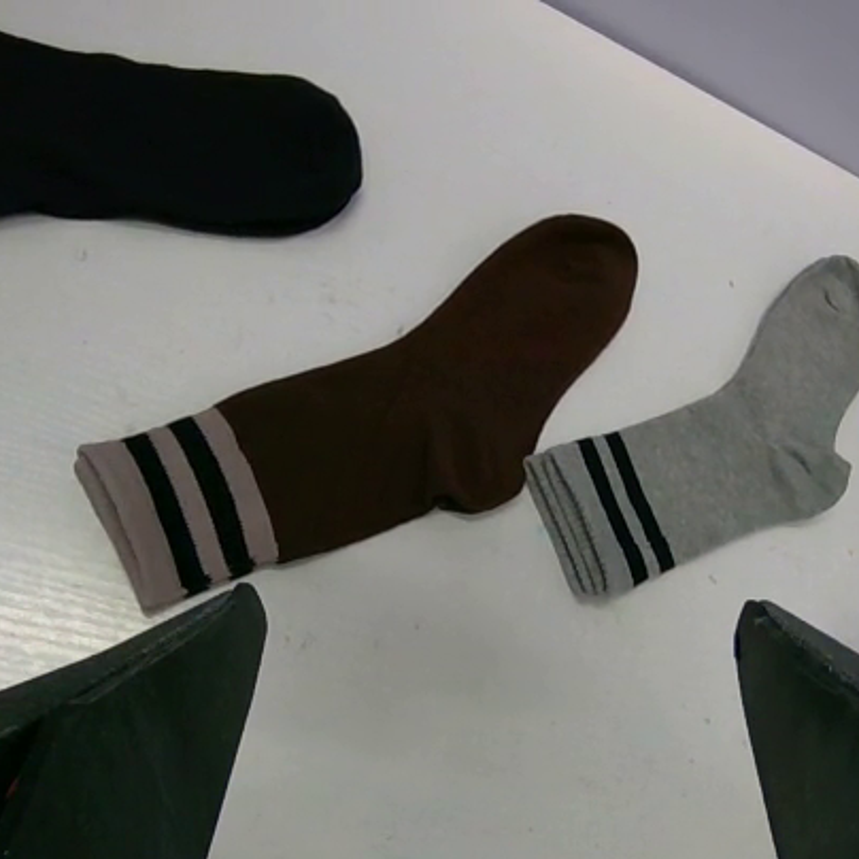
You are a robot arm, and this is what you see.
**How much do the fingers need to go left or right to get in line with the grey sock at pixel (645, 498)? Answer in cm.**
6 centimeters right.

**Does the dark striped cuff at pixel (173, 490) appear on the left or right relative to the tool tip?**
Left.

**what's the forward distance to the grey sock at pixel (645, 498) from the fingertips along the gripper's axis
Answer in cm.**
21 centimeters.

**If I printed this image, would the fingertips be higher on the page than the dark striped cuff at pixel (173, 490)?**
No.

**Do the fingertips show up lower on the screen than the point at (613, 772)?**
No.

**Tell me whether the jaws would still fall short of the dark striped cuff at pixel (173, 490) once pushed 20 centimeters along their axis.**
No.

